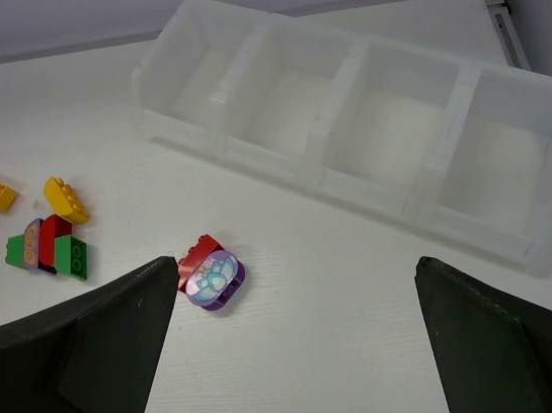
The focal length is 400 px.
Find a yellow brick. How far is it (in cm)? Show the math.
Pixel: (66, 199)
Opposite edges: (49, 177), (78, 224)
Size in pixels = sqrt((78 - 49)**2 + (224 - 177)**2) = 55 px
True size ~ 6.6 cm
Distance from the camera = focal length * true size / size in pixels = 400 * 6.6 / 55 = 48.0 cm
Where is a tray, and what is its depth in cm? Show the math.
Pixel: (374, 190)
Opposite edges: (340, 201), (380, 38)
Size in pixels = sqrt((380 - 340)**2 + (201 - 38)**2) = 168 px
True size ~ 18.7 cm
Distance from the camera = focal length * true size / size in pixels = 400 * 18.7 / 168 = 44.5 cm
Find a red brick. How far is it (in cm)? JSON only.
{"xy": [199, 253], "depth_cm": 41.8}
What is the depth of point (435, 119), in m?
0.479
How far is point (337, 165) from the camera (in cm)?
47.0
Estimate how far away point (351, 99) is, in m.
0.439
